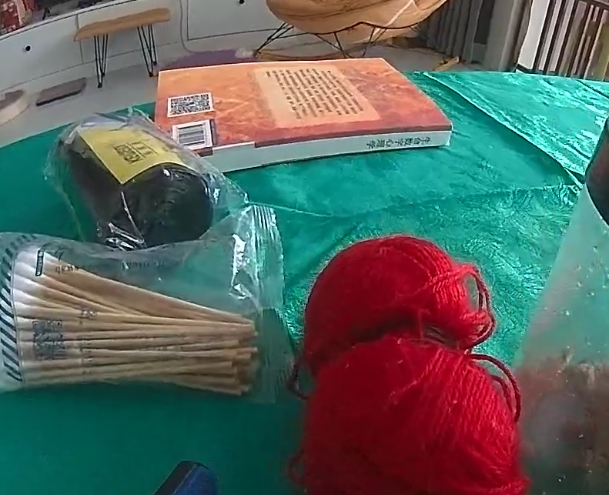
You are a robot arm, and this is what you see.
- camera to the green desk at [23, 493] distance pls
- 0.138 m
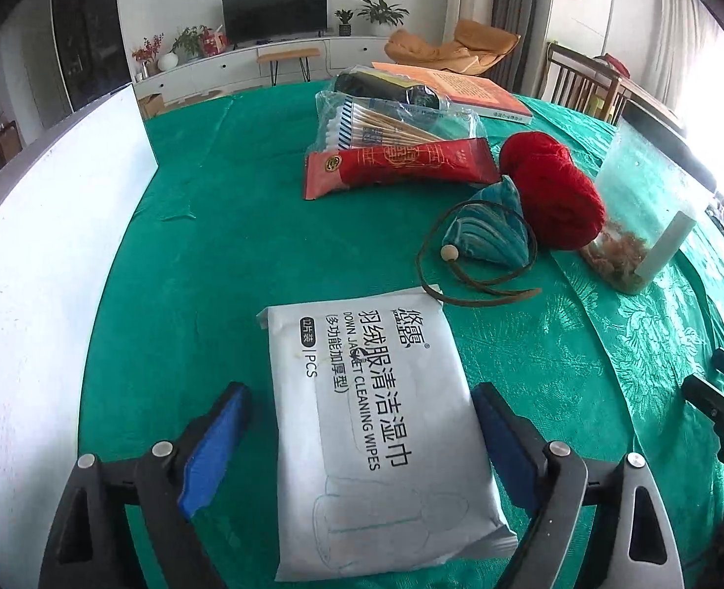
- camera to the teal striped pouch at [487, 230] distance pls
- 0.150 m
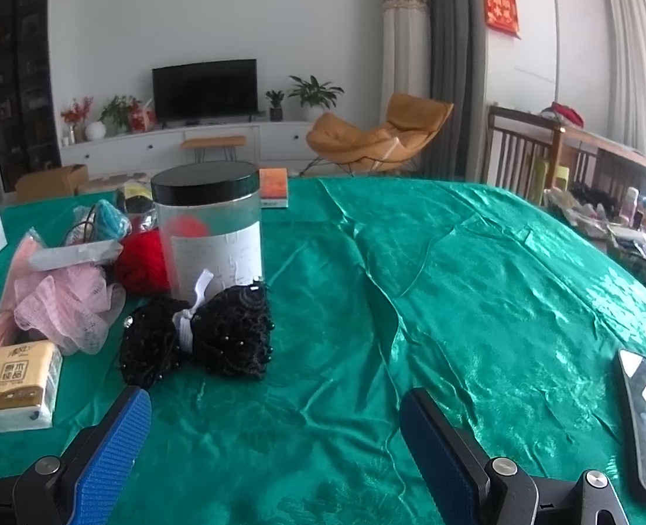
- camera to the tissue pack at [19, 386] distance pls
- 0.163 m
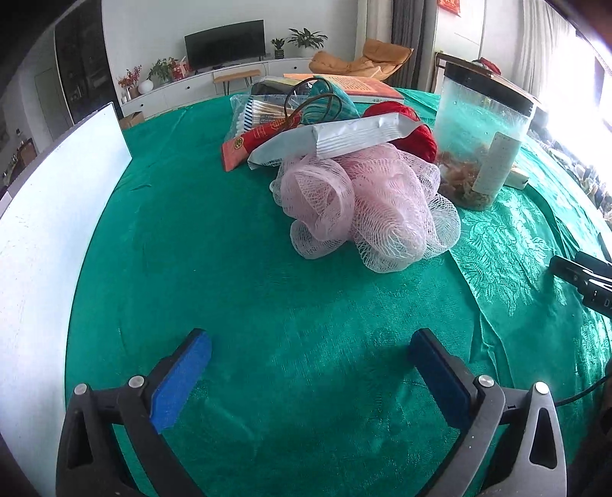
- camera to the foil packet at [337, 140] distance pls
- 0.104 m
